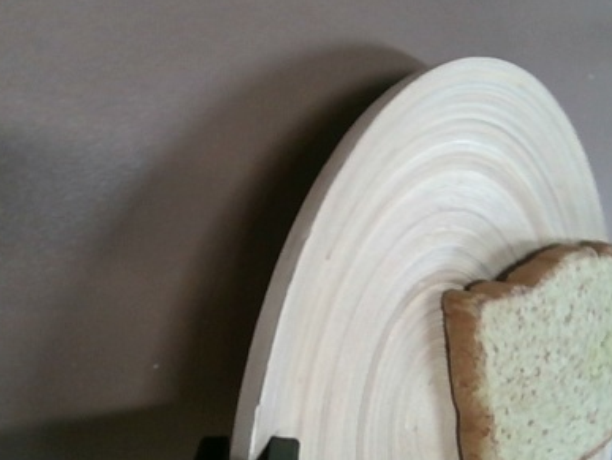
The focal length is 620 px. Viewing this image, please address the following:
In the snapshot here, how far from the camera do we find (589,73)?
42.7 cm

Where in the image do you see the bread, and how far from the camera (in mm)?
(557,378), 299 mm

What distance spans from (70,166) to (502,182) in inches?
7.40

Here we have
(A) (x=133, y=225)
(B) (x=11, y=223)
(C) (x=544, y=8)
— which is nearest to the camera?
(B) (x=11, y=223)

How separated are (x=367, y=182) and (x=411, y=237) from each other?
4.5 cm

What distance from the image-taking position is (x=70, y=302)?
0.499ft

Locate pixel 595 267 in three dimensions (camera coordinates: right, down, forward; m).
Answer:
(0.148, 0.020, 0.316)

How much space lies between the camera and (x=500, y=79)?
0.788 ft

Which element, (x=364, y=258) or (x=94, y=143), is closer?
(x=94, y=143)

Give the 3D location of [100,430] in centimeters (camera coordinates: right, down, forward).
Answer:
(-5.6, 5.5, 16.3)

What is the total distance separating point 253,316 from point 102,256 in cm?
6.3

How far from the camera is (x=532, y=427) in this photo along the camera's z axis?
28.7 cm

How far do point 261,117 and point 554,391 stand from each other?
20.5cm

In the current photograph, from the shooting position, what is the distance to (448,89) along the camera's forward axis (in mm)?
217

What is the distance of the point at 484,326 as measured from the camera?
25.0 centimetres

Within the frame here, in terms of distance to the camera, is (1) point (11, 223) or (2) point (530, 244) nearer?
(1) point (11, 223)

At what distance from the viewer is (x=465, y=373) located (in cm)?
25.9

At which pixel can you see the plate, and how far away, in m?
(407, 277), 0.234 m

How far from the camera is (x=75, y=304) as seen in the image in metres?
0.15
